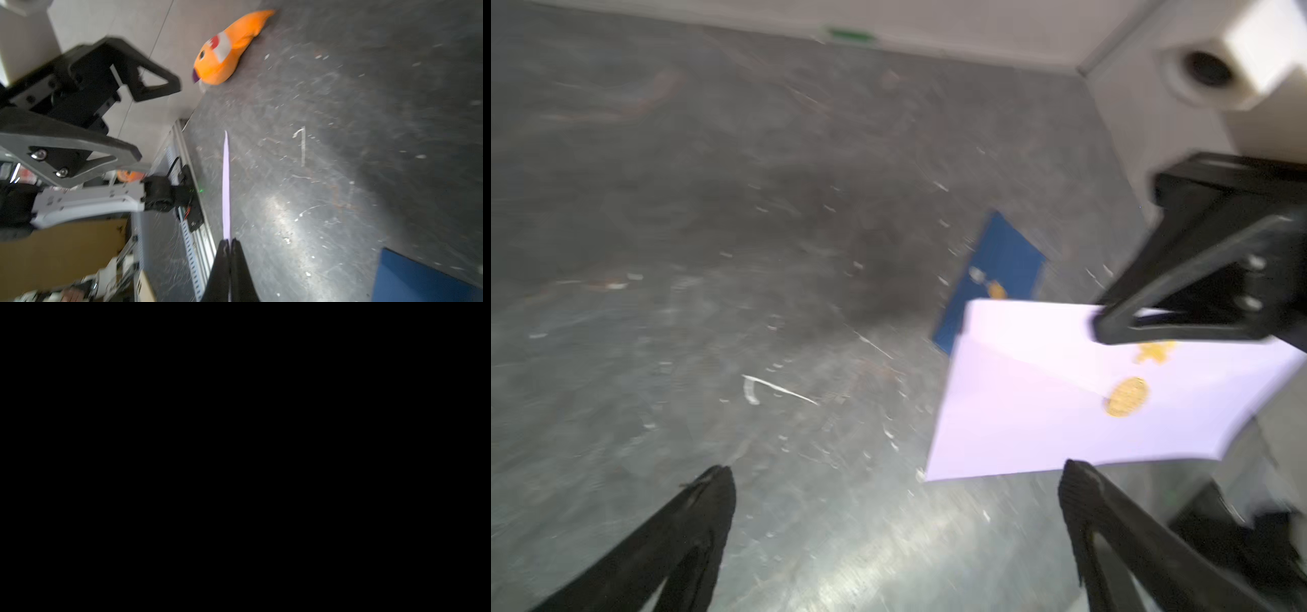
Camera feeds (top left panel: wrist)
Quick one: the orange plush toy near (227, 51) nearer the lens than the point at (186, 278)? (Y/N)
Y

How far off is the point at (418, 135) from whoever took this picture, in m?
0.211m

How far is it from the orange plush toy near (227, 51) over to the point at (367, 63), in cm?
29.3cm

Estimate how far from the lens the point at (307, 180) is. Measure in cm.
29.6cm

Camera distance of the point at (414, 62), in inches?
8.8in

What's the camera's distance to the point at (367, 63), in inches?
10.2in

